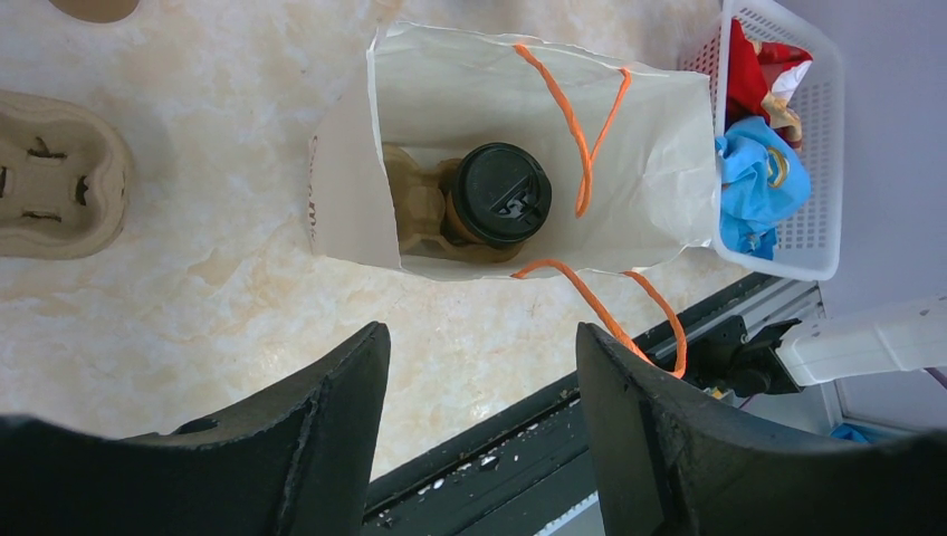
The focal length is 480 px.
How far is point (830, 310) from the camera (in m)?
0.821
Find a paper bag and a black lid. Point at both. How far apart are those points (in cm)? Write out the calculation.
Paper bag: at (445, 95), depth ~ 34.4 cm
Black lid: at (501, 190), depth ~ 40.6 cm
Gap across the image ~ 7.2 cm
Depth gap = 40.6 - 34.4 = 6.2 cm
Straight-line distance = sqrt(gap across the image**2 + depth gap**2) = sqrt(7.2**2 + 6.2**2) = 9.5 cm
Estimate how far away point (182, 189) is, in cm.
41.1
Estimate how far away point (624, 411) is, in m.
0.098
